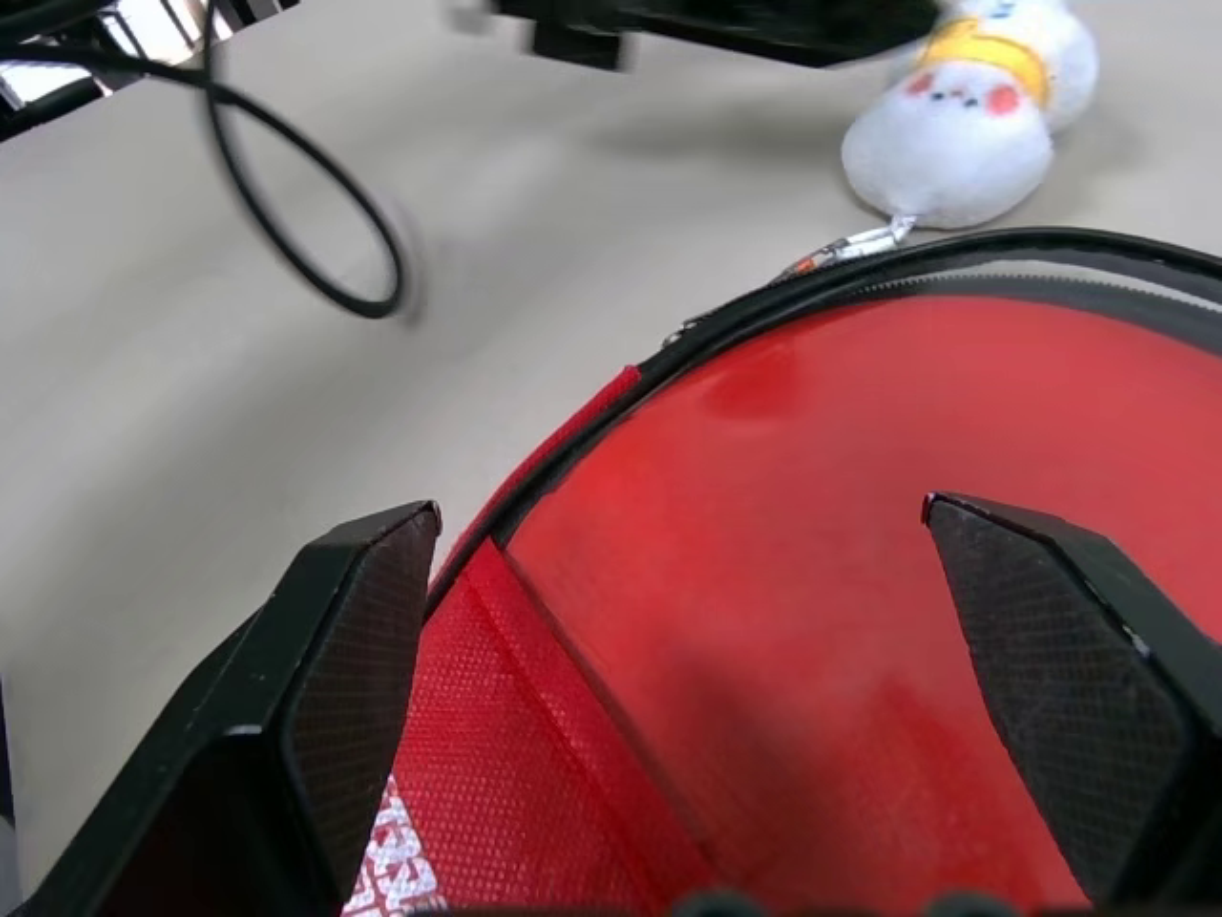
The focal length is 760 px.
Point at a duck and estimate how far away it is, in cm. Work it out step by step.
Position in the image: (976, 125)
Opposite edges: (913, 59), (1048, 169)
Size in the image = √((1048 - 913)² + (169 - 59)²) = 174 px
Physical size ≈ 4.8 cm
Depth = focal length × physical size / size in the image = 760 × 4.8 / 174 = 21.0 cm
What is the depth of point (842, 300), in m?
0.192
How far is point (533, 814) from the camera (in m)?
0.124
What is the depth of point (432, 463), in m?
0.218
